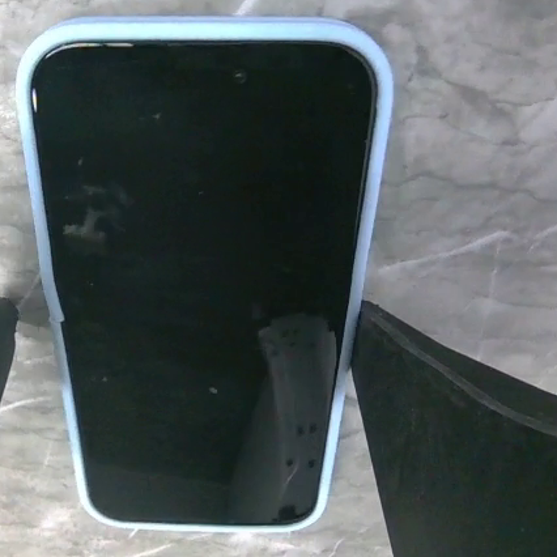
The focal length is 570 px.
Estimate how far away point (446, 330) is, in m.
0.15
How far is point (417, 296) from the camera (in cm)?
14.8
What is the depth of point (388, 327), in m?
0.12
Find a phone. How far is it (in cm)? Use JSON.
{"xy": [203, 270], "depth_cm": 13.4}
